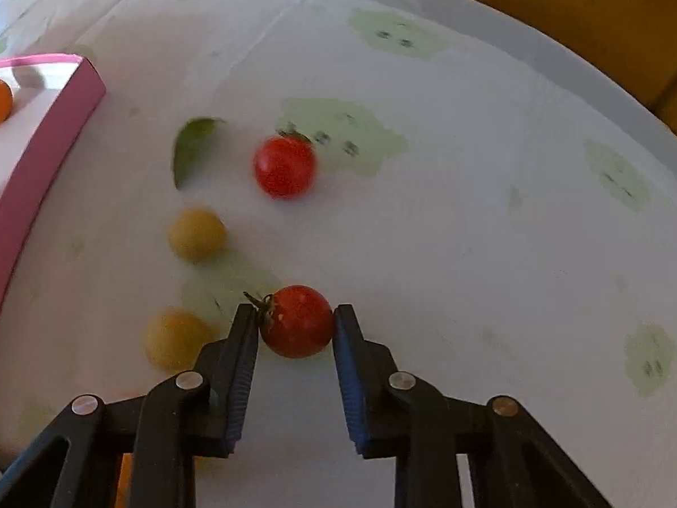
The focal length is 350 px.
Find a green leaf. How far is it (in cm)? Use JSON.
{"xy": [193, 141], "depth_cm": 16.5}
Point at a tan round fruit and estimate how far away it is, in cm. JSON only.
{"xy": [196, 236], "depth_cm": 14.1}
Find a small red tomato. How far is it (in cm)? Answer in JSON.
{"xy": [284, 162], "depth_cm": 14.7}
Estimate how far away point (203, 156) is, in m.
0.172
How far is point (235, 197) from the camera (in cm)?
16.3
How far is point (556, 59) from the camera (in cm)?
19.1
